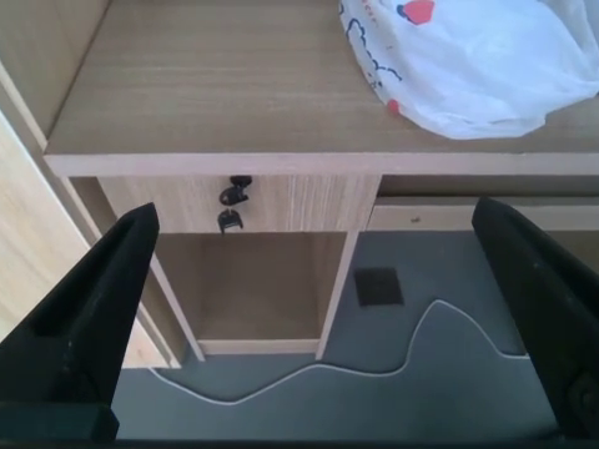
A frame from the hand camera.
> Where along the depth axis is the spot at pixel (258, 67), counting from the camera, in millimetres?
~441 mm
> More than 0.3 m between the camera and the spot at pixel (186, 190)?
yes
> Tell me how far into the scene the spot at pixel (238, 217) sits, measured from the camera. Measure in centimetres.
~42.7 cm
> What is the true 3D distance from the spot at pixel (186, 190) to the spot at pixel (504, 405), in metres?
~0.885 m
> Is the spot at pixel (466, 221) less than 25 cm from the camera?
no
